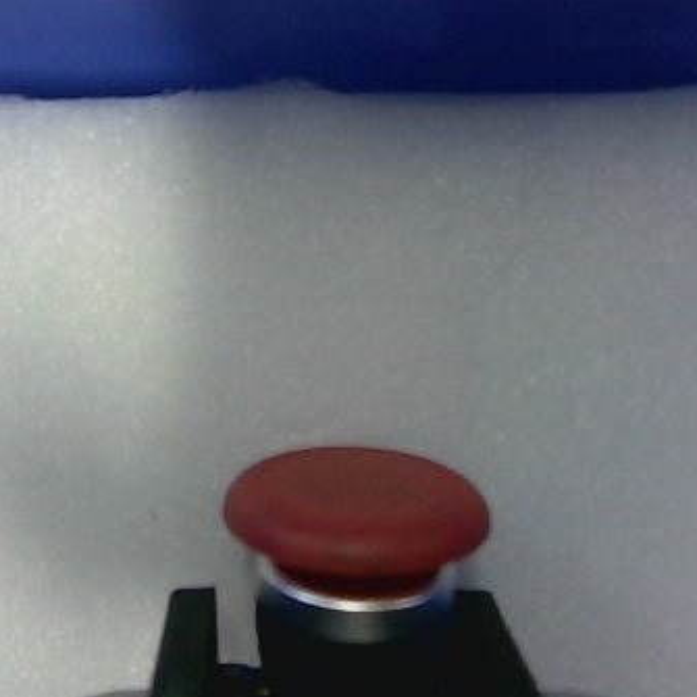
1. For my lab report, what is the width of the red button? Answer in m. Use a full sentence.
The width across the red button works out to 0.037 m.
